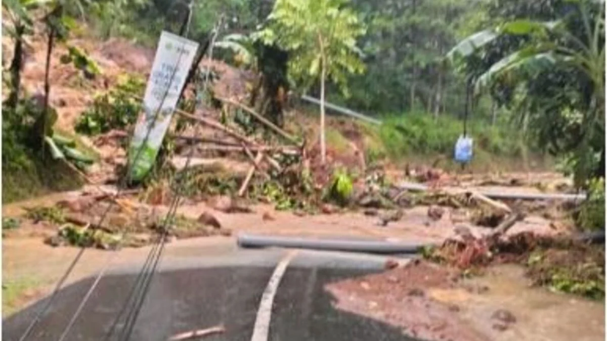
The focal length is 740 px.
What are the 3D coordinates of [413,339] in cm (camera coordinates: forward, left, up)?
(448, -66, -102)

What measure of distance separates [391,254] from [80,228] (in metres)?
3.10

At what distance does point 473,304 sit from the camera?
547cm

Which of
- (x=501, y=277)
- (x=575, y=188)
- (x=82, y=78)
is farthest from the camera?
(x=82, y=78)

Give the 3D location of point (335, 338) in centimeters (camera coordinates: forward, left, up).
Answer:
(436, -19, -99)

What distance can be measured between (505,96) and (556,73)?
4.42 meters

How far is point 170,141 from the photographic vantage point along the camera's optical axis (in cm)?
1070

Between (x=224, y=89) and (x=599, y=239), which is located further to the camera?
(x=224, y=89)

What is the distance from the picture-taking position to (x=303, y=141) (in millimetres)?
12297

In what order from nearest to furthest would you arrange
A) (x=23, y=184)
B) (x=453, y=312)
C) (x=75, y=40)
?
(x=453, y=312) < (x=23, y=184) < (x=75, y=40)

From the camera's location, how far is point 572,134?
26.5 ft

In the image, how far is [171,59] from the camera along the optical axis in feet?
28.6

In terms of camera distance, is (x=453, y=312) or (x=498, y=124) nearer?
(x=453, y=312)

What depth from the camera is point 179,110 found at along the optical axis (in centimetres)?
1075

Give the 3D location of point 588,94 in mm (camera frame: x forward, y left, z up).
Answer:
(7648, -2931, 782)

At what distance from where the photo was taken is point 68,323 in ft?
14.3

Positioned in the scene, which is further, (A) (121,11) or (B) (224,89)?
(B) (224,89)

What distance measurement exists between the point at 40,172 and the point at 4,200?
1108mm

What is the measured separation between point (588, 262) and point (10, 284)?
4544mm

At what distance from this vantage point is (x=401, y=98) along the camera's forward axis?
82.5 feet

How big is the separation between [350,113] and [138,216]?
1463 cm

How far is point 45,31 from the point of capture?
9.71 meters

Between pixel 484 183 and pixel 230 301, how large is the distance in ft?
40.0
